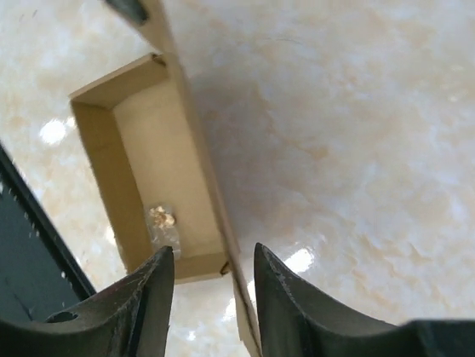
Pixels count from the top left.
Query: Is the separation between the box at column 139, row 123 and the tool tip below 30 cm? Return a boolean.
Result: True
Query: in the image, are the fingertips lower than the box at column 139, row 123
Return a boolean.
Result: True
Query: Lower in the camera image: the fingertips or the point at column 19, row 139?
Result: The fingertips
